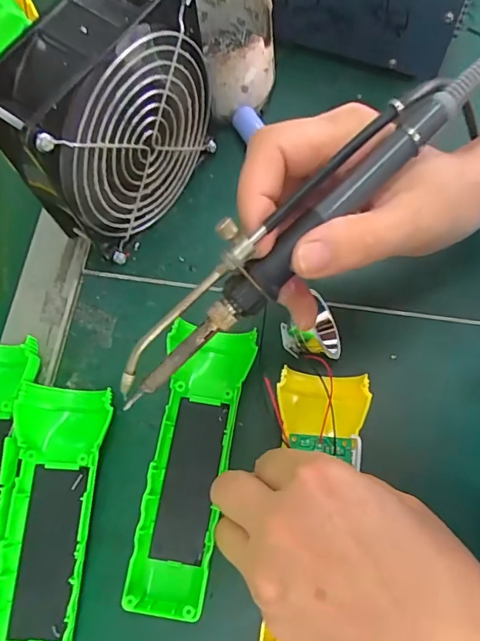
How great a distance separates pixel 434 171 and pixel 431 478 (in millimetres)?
170

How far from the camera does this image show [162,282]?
0.320m

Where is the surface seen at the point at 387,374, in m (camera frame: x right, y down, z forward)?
(0.094, 0.036, 0.285)

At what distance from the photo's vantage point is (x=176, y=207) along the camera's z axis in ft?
1.121

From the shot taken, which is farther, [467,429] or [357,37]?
[357,37]

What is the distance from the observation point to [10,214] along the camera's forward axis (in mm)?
352

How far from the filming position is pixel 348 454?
0.795 ft

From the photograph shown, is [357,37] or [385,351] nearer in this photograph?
[385,351]

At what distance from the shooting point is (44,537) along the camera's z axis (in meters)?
0.265

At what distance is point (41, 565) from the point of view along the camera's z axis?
0.852ft

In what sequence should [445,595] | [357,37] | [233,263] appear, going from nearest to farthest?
[445,595] → [233,263] → [357,37]

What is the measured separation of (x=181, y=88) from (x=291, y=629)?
0.275 metres

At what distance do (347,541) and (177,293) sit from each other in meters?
0.206

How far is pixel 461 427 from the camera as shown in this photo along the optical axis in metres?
0.268

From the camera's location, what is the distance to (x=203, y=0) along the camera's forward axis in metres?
0.360

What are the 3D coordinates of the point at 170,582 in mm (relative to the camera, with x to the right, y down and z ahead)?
(-37, 142, 238)

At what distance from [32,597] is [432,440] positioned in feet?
0.817

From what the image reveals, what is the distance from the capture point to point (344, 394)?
271mm

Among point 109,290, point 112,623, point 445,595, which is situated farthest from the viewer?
point 109,290

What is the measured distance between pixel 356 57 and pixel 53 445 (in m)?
0.349

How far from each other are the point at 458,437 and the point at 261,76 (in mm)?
276

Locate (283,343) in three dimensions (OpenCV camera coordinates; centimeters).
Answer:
(2.8, 1.6, 28.0)

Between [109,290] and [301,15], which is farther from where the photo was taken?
[301,15]
